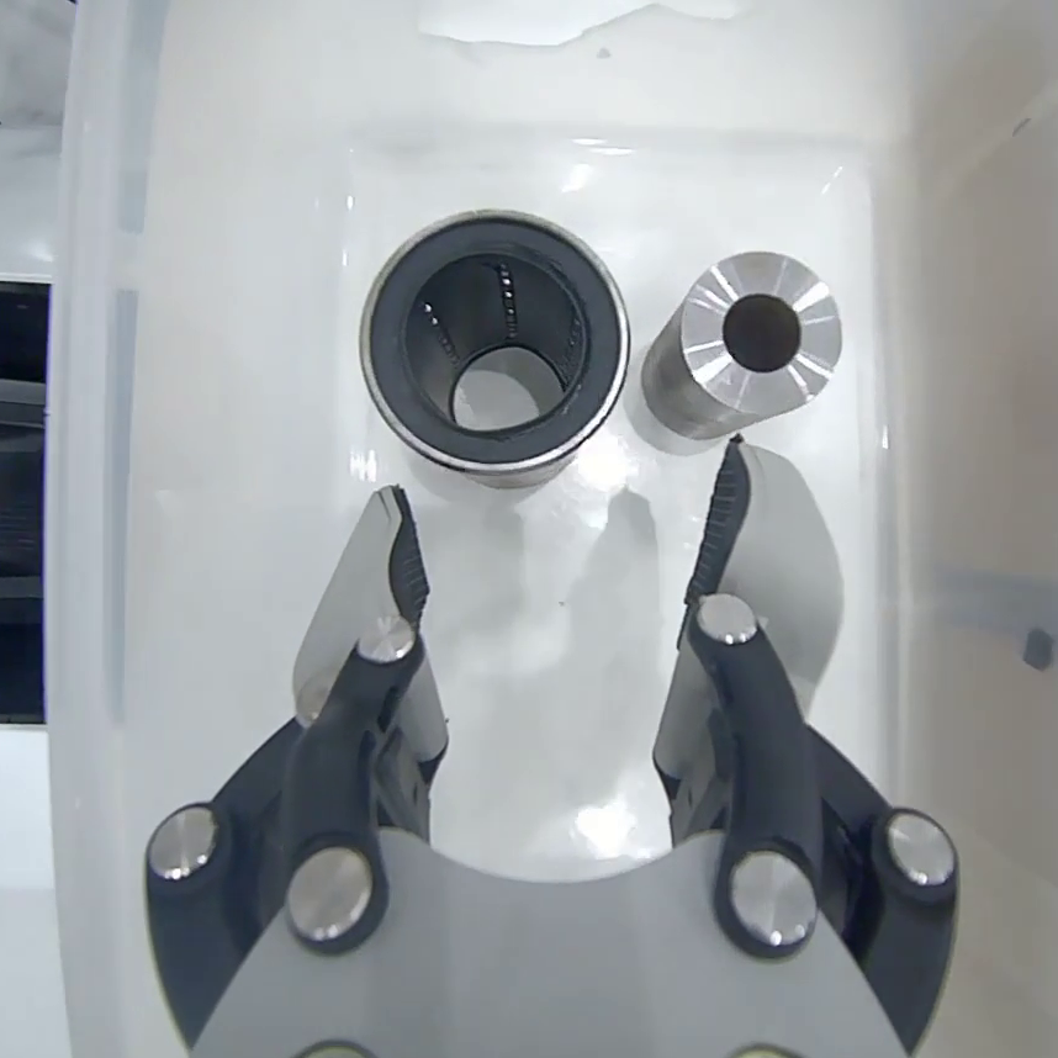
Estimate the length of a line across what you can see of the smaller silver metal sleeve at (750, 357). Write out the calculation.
Physical span ≈ 3.6 cm
Opposite edges: (678, 307), (811, 399)
Apparent span = √((811 − 678)² + (399 − 307)²) = 162 px
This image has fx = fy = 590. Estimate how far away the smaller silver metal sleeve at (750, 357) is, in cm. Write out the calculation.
Depth = focal length × physical span / apparent span = 590 × 3.6 / 162 = 13.1 cm
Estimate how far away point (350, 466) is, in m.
0.175
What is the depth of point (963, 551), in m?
0.153
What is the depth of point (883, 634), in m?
0.178
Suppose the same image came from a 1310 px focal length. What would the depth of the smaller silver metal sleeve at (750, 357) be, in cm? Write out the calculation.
Depth = focal length × physical span / apparent span = 1310 × 3.6 / 162 = 29.1 cm
